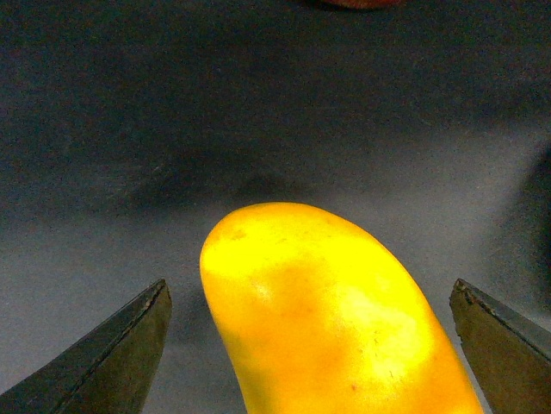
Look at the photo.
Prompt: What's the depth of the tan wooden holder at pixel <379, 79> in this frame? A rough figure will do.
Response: Not in frame

Prompt: Point to the mango, then give the depth in cm.
Response: <328, 328>, 8cm

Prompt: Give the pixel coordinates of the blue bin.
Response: Blue bin not found

